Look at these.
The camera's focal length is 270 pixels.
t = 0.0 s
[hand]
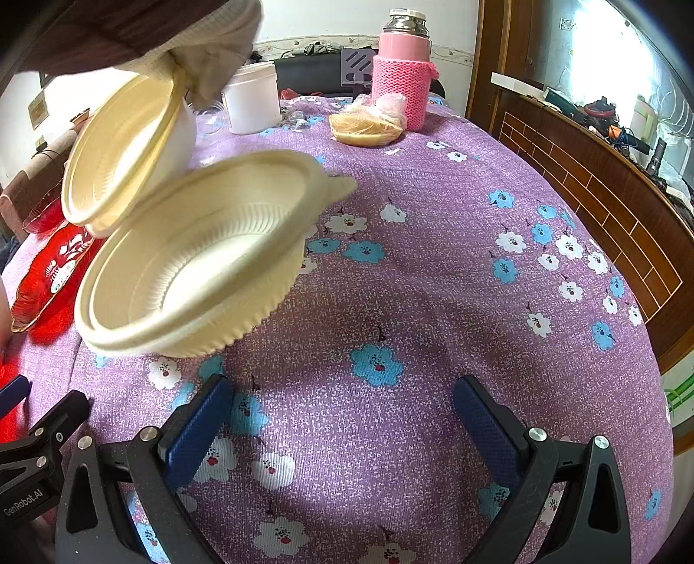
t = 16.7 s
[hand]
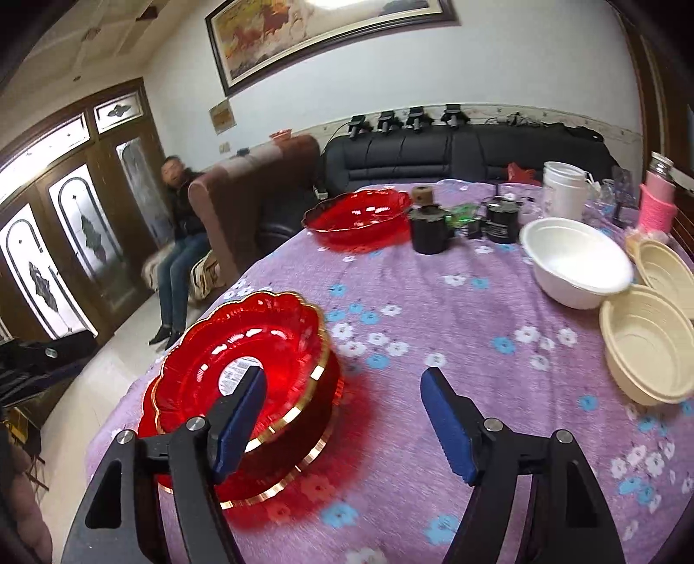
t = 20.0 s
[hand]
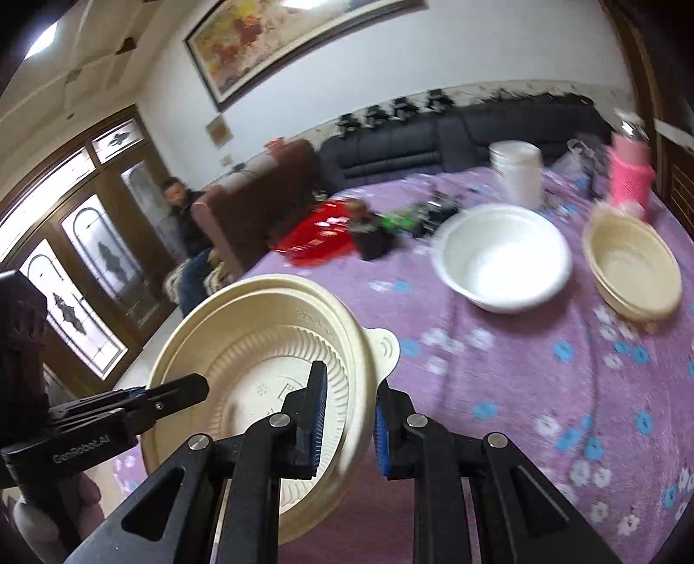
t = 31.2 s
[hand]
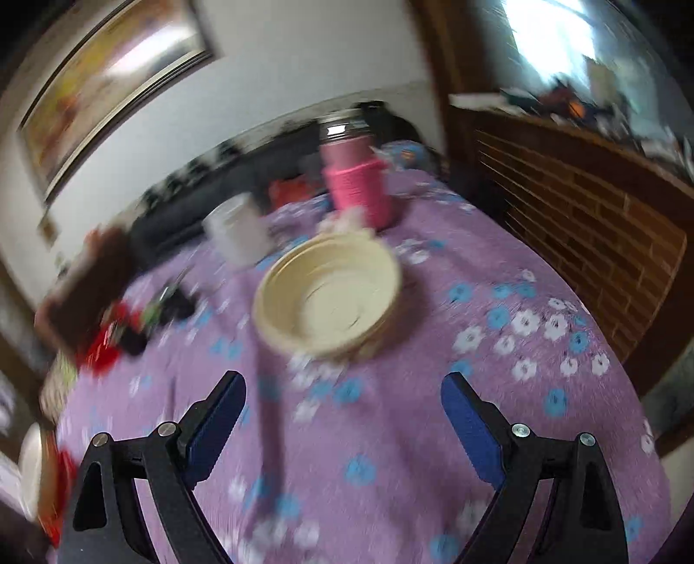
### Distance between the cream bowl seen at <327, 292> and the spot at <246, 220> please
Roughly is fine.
195 millimeters.

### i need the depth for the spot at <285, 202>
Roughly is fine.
1005 millimeters.

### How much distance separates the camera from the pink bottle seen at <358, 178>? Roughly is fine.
323 millimeters.

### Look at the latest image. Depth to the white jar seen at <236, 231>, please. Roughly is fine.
382 millimeters.

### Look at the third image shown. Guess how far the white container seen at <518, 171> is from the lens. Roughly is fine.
293 millimeters.

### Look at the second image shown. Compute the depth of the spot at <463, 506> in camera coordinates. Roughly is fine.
122 millimeters.

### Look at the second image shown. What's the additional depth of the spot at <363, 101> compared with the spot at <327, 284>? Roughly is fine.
995 millimeters.

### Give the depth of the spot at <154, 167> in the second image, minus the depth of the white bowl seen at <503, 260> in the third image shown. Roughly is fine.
1950 millimeters.

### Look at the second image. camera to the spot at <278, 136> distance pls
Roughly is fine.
1458 millimeters.

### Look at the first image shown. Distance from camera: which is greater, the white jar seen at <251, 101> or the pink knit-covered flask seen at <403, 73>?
The white jar.

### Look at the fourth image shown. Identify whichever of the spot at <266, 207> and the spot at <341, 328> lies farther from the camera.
The spot at <266, 207>.

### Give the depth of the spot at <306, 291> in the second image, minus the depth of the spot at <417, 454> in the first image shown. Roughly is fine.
259 millimeters.

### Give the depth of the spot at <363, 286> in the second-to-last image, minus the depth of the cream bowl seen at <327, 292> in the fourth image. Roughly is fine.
59 millimeters.

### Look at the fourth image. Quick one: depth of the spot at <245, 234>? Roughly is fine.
393 millimeters.

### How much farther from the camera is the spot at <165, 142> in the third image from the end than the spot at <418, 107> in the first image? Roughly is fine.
1962 millimeters.

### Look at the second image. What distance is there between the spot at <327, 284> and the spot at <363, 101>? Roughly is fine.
1593 millimeters.

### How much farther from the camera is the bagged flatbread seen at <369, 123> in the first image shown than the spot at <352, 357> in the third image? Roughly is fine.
146 millimeters.

